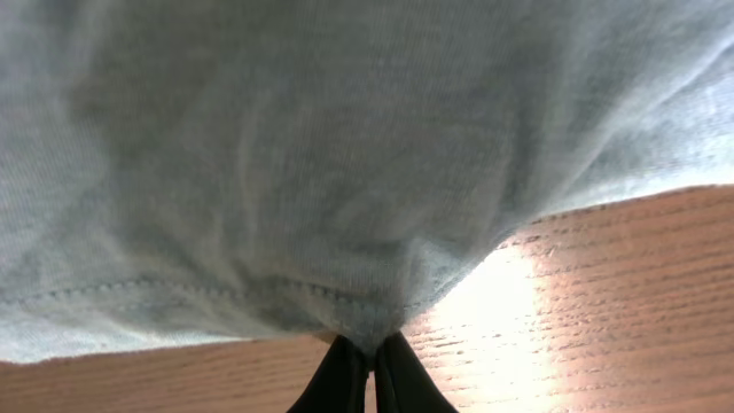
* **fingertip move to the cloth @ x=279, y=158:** 0.7 inches left, 1.9 inches up, 0.0 inches back
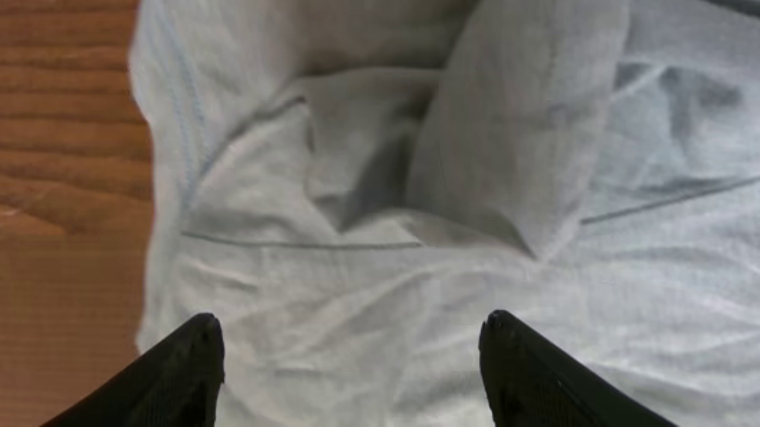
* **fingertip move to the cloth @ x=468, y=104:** 1.5 inches right, 1.0 inches up, 3.0 inches forward
